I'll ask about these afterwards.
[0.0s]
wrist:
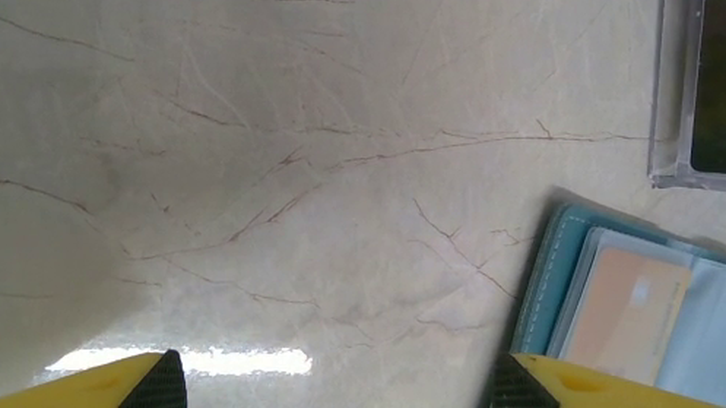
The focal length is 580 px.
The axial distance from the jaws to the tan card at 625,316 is 0.065 m.
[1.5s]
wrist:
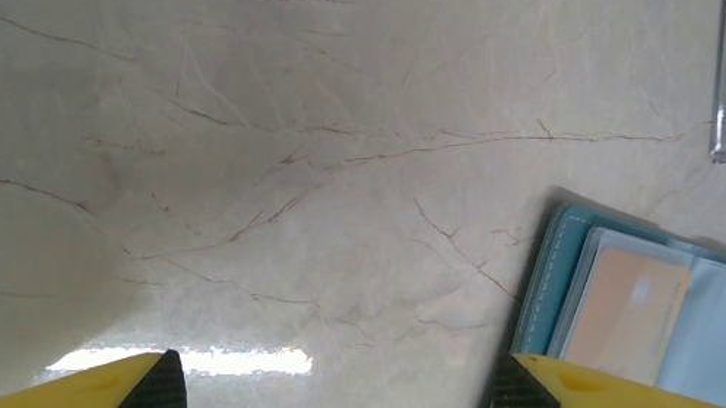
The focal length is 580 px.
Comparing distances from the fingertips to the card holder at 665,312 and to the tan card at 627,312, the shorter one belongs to the tan card.
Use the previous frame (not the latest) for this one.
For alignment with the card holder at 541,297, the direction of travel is right.
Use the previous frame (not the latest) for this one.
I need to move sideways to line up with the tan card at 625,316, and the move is 0.086 m to the right.
